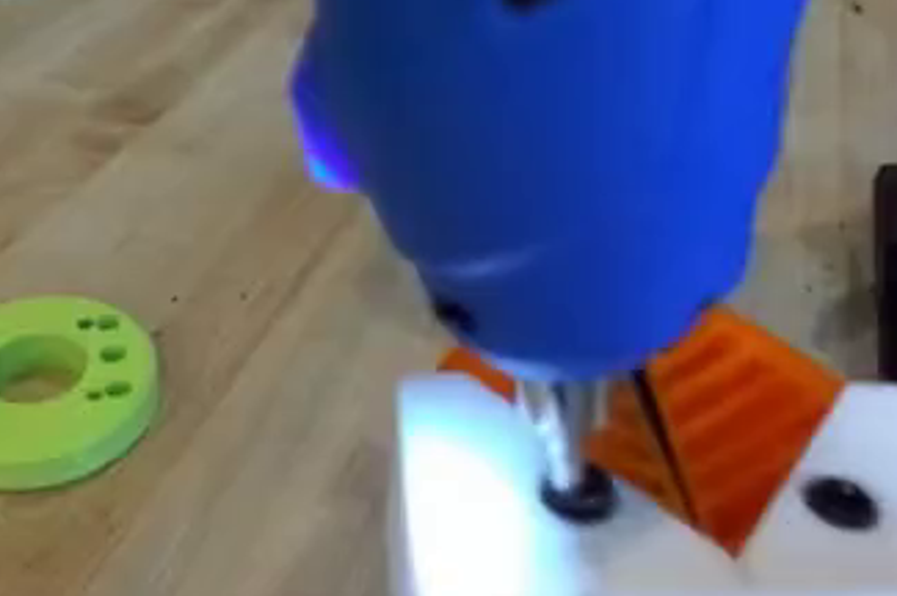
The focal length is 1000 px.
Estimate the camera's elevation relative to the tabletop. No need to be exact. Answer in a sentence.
It's 11 in up.
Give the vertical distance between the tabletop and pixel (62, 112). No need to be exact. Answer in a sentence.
Its height is 0 in.
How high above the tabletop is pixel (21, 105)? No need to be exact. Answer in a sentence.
Its height is 0 in.
